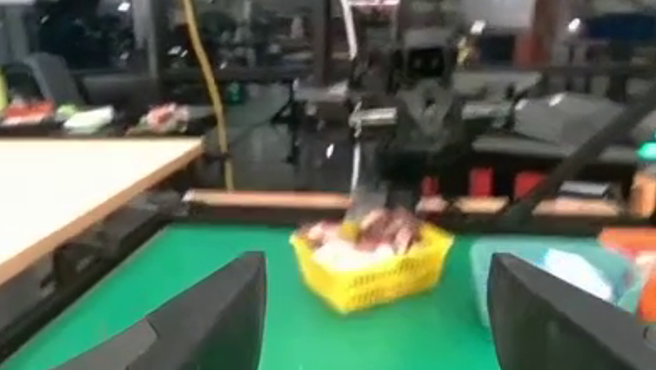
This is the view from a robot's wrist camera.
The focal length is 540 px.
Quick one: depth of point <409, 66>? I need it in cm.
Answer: 59.0 centimetres.
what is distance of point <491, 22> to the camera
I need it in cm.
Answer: 114.9 centimetres.
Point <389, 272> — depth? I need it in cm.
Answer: 56.8 centimetres.
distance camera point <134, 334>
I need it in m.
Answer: 0.072 metres.
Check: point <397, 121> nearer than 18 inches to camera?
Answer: No.
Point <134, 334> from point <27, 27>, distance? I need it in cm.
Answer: 376.6 centimetres.
